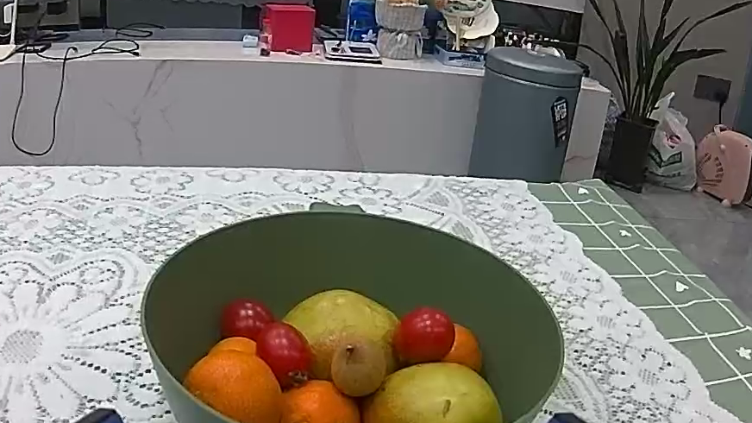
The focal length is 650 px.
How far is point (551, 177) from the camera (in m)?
1.56
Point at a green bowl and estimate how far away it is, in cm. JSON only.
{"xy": [281, 260], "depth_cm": 37.1}
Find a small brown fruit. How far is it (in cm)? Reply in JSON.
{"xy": [357, 361], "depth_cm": 29.2}
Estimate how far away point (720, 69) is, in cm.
200.0
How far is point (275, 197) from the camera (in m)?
0.59
